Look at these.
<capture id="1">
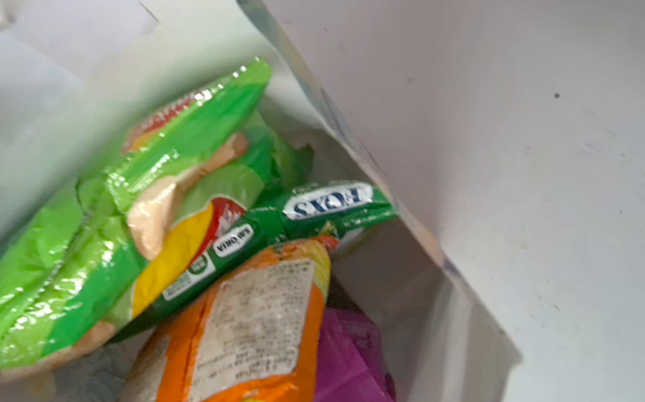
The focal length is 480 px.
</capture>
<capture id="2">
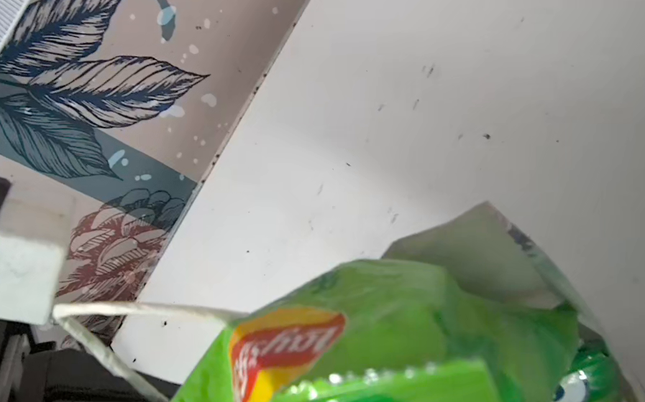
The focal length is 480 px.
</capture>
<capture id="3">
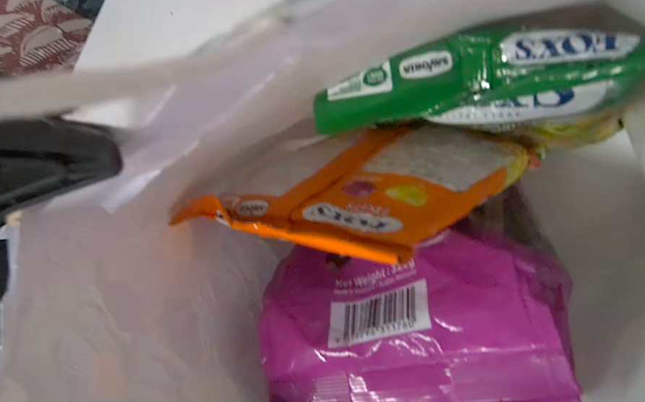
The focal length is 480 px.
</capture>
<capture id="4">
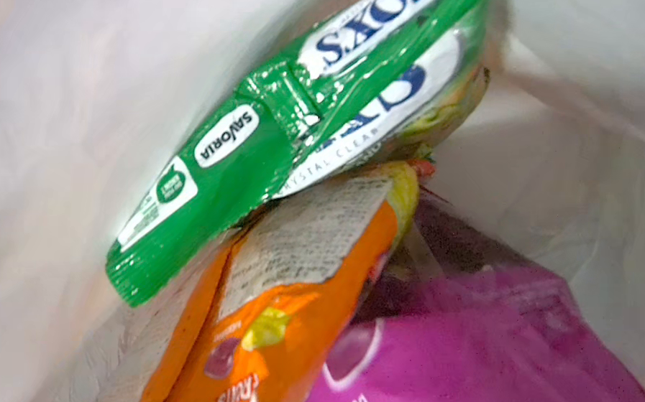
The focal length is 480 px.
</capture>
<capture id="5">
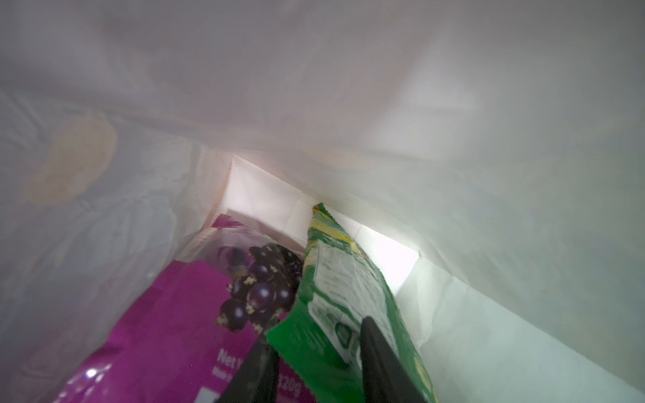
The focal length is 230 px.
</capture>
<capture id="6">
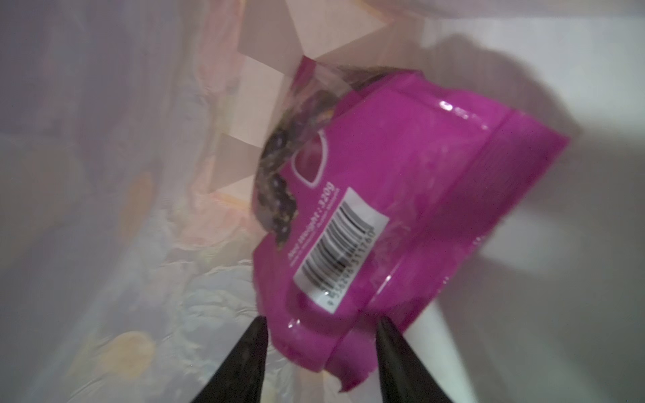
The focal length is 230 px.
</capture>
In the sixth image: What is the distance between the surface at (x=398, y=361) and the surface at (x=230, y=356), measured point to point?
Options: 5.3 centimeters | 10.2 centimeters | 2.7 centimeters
5.3 centimeters
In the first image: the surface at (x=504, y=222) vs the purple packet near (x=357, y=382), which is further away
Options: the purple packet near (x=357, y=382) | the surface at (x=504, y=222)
the surface at (x=504, y=222)
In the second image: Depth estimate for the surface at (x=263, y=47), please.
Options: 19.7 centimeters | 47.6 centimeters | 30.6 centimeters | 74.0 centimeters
74.0 centimeters
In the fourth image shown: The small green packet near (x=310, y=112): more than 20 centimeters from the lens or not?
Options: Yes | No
No
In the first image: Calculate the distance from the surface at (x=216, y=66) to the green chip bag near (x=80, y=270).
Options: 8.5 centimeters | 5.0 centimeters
8.5 centimeters
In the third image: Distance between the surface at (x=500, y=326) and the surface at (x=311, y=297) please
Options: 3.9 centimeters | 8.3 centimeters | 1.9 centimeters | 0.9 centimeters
8.3 centimeters
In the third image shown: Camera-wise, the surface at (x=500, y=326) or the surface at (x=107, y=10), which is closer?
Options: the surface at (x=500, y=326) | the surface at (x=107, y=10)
the surface at (x=500, y=326)
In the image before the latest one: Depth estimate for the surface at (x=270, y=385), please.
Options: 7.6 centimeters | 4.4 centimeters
7.6 centimeters
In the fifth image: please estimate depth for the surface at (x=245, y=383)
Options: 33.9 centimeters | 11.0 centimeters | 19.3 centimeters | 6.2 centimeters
6.2 centimeters
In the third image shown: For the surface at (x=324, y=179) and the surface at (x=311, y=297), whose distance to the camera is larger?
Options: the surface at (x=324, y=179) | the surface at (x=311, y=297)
the surface at (x=311, y=297)
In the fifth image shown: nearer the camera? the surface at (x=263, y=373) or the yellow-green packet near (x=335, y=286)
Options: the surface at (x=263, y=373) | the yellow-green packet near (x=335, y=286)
the surface at (x=263, y=373)
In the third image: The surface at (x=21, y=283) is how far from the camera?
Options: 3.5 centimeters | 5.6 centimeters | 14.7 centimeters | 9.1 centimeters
14.7 centimeters
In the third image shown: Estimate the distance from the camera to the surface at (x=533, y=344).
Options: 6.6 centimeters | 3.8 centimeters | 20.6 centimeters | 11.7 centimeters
20.6 centimeters
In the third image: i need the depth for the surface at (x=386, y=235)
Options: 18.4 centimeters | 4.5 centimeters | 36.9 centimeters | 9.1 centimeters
18.4 centimeters
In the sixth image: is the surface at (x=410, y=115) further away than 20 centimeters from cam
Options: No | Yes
No
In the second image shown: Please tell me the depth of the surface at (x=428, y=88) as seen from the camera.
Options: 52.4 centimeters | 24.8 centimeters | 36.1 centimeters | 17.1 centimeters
52.4 centimeters
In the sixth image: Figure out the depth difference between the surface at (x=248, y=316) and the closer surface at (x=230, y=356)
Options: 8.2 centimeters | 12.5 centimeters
12.5 centimeters
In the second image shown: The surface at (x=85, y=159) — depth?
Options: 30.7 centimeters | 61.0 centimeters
61.0 centimeters
